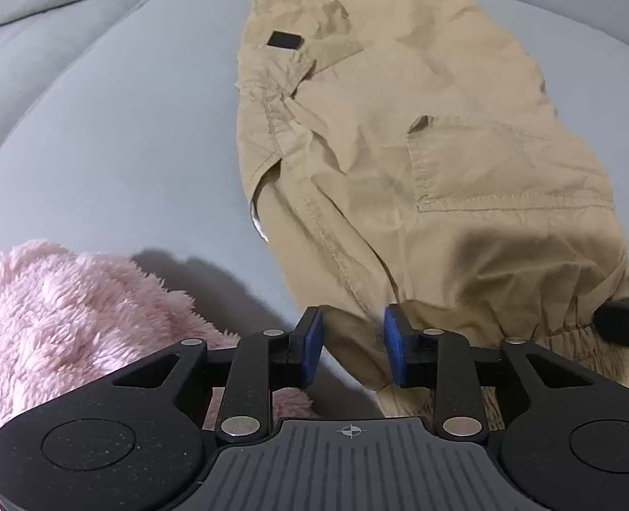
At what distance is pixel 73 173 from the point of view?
0.275 metres

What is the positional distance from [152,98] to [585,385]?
0.374 meters

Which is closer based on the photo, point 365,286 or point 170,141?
point 365,286

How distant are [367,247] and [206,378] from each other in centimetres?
10.6

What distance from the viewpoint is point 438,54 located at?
0.304 m

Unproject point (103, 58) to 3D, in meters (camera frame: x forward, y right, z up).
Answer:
(0.356, -0.261, 0.233)

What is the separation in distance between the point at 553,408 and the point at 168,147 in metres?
0.303

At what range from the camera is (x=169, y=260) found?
238 mm

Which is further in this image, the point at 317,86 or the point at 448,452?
the point at 317,86

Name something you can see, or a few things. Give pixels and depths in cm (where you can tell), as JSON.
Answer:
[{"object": "grey sofa seat", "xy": [111, 126], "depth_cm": 29.9}, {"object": "pink fluffy garment", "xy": [56, 317]}]

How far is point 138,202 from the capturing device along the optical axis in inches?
10.25

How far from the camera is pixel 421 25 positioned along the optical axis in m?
0.317

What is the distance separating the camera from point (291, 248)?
19.2 centimetres

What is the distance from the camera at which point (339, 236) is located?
0.188m

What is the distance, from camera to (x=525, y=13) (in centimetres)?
40.5

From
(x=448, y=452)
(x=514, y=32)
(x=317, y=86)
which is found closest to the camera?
(x=448, y=452)

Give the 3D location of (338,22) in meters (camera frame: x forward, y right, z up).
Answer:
(0.317, 0.019, 0.227)

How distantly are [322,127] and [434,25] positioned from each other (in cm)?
22.3
